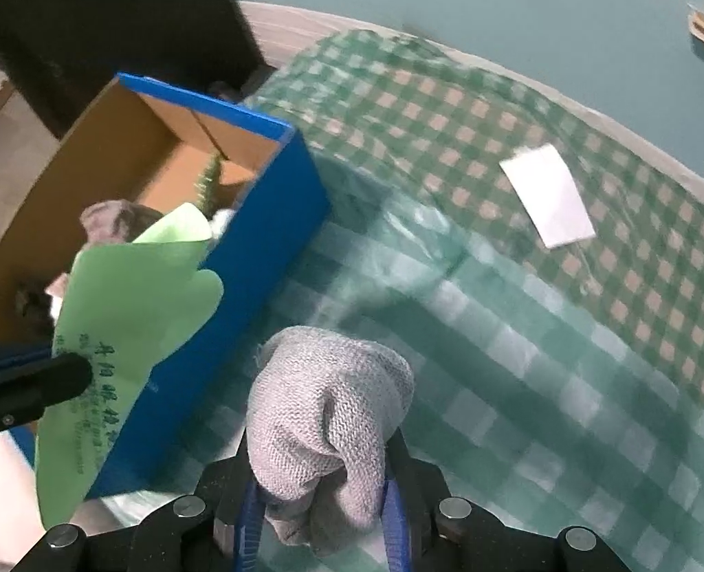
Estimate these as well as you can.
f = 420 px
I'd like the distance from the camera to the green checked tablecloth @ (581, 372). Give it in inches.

11.5 in.

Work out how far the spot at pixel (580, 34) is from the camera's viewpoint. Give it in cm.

54.8 cm.

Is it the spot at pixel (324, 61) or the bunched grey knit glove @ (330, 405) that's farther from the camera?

The spot at pixel (324, 61).

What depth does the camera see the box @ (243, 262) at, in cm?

28.6 cm.

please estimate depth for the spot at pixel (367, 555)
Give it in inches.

10.6 in.

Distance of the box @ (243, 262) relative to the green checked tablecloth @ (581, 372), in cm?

26.7 cm.

